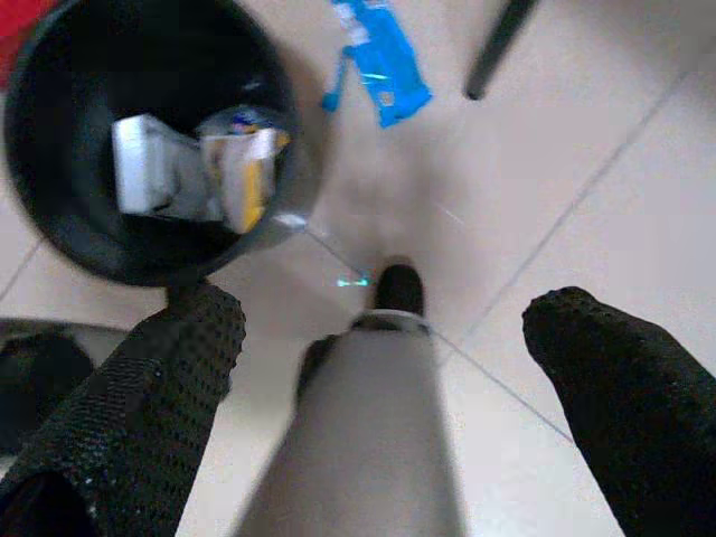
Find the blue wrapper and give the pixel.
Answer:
(380, 63)

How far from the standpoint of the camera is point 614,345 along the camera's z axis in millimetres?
76

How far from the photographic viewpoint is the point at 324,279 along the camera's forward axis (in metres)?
0.618

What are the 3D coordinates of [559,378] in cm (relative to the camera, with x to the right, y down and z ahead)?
(4.2, 2.3, 9.2)

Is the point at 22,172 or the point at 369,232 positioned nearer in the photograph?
the point at 22,172

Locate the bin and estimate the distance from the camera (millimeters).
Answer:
(67, 236), 400 millimeters

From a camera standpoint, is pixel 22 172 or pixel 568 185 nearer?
pixel 22 172

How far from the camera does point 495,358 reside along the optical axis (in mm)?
603

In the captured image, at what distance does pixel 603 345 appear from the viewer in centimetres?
7.9

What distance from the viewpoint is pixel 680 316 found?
1.879 feet

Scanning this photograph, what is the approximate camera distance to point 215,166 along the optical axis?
521 millimetres

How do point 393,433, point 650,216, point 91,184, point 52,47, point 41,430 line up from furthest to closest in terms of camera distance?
point 650,216 → point 91,184 → point 52,47 → point 393,433 → point 41,430

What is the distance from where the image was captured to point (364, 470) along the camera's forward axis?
0.452 feet

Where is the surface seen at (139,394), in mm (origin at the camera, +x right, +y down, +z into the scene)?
(-30, 18, 63)

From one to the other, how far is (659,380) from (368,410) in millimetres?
113

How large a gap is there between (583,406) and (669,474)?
0.069 ft

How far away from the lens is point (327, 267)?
616mm

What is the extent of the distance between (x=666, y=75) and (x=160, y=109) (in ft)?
2.010

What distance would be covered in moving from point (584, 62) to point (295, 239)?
17.02 inches
